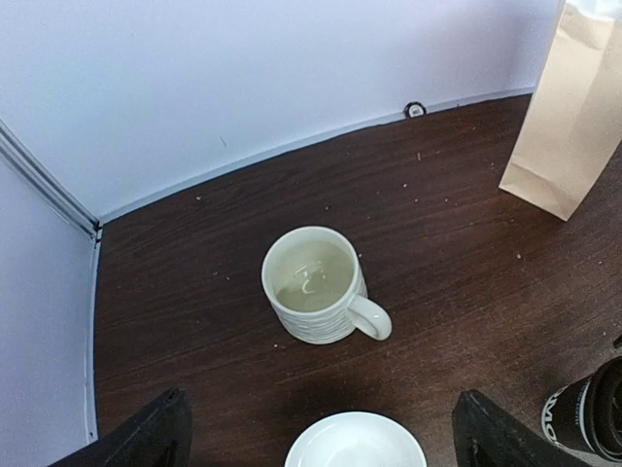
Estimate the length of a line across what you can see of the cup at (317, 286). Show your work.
True size ≈ 11.9 cm
Edge pixels: (289, 232), (343, 336)
Size in pixels = √((343 − 289)² + (336 − 232)²) = 117 px
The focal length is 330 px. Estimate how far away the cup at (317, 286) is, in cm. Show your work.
Distance from the camera = focal length × true size / size in pixels = 330 × 11.9 / 117 = 33.6 cm
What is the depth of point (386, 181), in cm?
44.2
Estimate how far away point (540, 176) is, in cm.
34.2
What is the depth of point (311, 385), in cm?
32.0
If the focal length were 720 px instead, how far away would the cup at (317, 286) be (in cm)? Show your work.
Distance from the camera = focal length × true size / size in pixels = 720 × 11.9 / 117 = 73.2 cm
